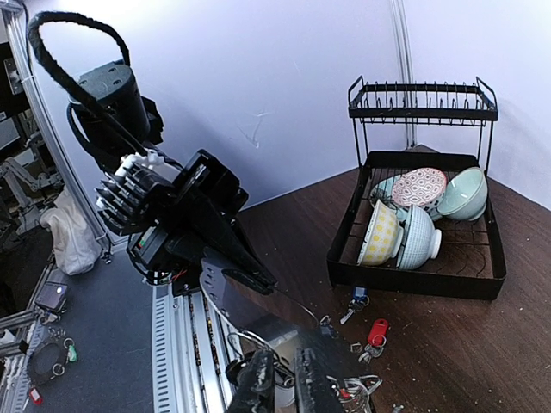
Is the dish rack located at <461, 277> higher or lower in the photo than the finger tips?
Higher.
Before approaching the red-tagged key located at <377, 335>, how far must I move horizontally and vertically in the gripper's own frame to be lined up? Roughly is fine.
Right by 6 in / down by 9 in.
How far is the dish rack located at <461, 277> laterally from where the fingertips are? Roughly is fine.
Right by 10 in.
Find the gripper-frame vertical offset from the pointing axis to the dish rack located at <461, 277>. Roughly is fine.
Down by 6 in.
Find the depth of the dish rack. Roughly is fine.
14 in.
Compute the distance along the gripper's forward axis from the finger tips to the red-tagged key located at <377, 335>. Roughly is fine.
8 in.
